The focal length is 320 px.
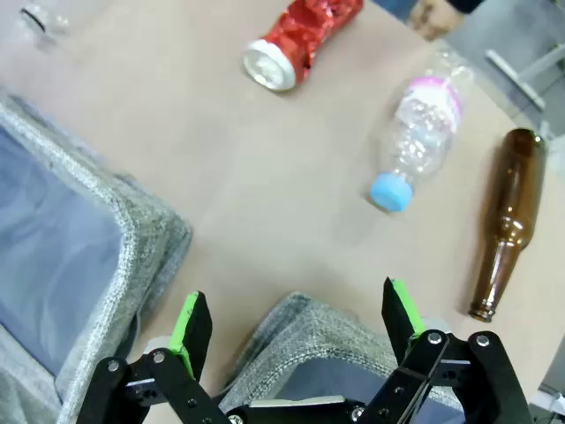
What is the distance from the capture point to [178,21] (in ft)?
0.856

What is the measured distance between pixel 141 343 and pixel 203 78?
23.0cm

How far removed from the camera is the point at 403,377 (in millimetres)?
78

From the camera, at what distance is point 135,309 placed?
18.5 cm

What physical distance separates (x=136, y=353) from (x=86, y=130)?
0.197 m

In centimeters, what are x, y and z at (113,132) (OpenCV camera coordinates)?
(-14.6, -7.4, 24.6)

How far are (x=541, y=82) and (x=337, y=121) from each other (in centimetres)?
193.1

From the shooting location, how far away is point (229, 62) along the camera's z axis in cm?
26.3

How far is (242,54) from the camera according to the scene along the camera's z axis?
0.265 metres

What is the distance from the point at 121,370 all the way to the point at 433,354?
99 mm

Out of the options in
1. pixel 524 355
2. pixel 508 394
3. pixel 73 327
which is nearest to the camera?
pixel 508 394

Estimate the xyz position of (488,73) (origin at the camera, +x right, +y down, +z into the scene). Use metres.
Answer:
(1.078, -0.758, 1.321)

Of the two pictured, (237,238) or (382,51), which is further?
(382,51)

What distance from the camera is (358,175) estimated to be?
267mm

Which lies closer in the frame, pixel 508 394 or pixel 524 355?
pixel 508 394

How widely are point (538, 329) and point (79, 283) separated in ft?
1.577

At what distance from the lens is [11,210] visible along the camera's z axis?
218 mm

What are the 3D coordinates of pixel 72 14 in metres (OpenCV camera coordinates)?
(-0.232, -0.225, 0.248)

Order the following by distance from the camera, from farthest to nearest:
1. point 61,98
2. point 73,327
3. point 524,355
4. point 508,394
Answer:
point 524,355
point 61,98
point 73,327
point 508,394

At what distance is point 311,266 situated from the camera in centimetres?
25.5

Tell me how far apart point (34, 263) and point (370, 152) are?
12.26 inches

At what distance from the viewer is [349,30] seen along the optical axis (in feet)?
0.919

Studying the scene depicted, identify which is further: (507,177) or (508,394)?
(507,177)
